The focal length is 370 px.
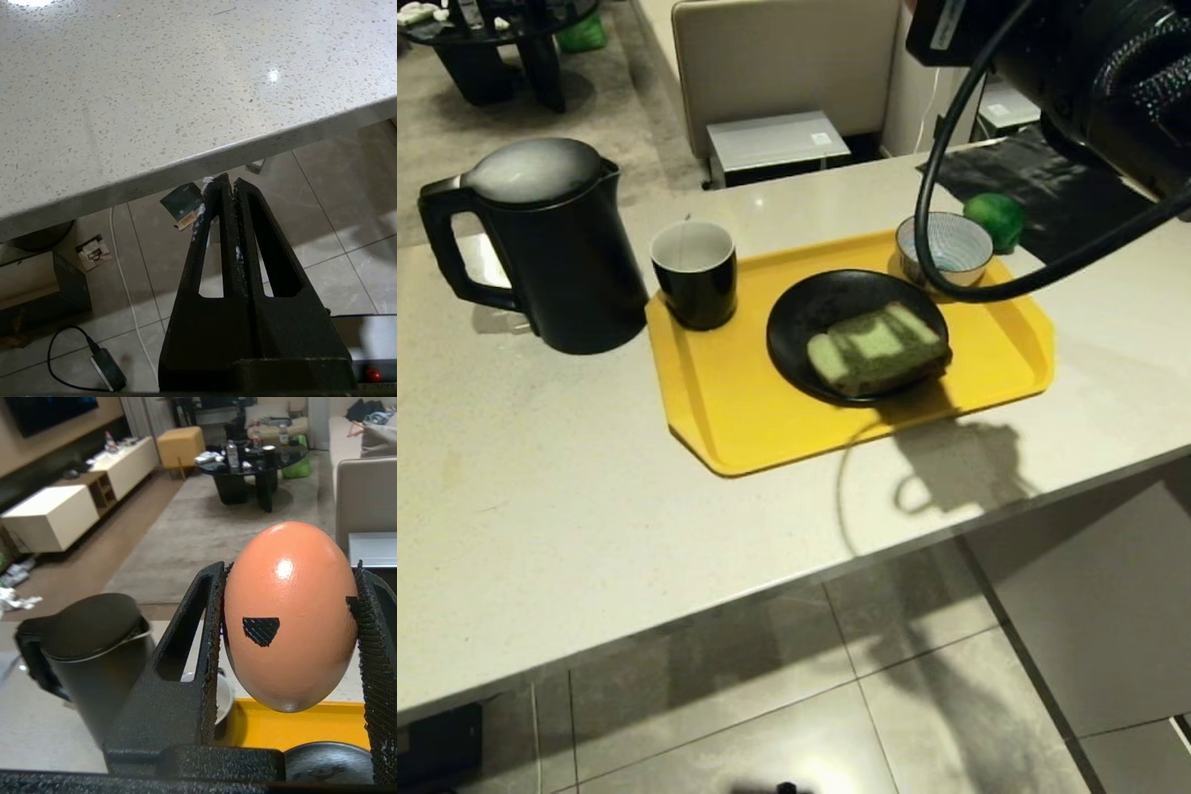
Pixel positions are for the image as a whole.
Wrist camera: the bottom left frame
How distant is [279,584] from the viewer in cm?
9.5

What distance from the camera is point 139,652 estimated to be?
1.458 feet

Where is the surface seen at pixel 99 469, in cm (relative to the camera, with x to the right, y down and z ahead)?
(-83.8, -109.4, 333.0)

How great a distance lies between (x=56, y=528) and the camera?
9.067 ft

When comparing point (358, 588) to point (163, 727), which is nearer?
point (163, 727)

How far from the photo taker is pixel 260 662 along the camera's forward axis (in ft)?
0.324

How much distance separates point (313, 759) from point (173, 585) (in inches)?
77.41

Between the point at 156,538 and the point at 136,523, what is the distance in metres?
0.423

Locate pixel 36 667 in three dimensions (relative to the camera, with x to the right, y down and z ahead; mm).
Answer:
(-214, 96, 527)

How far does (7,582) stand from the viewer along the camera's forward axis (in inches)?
108.10

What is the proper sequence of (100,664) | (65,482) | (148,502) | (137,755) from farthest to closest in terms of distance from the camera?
(148,502) > (65,482) > (100,664) > (137,755)

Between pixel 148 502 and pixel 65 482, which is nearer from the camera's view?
pixel 65 482

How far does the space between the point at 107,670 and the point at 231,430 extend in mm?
3596

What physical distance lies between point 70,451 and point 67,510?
950 millimetres

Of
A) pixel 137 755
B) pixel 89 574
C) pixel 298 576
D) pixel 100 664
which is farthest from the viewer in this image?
pixel 89 574

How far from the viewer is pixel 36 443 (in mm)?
3158

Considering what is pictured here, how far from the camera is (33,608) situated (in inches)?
96.72

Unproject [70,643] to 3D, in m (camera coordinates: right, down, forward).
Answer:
(-0.140, 0.054, 0.432)

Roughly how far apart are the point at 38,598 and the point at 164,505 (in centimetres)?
147.2

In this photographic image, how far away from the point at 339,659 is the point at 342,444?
2958 mm

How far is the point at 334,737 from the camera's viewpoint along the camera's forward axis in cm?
45.0

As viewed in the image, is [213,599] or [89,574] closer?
[213,599]

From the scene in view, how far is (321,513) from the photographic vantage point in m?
2.703
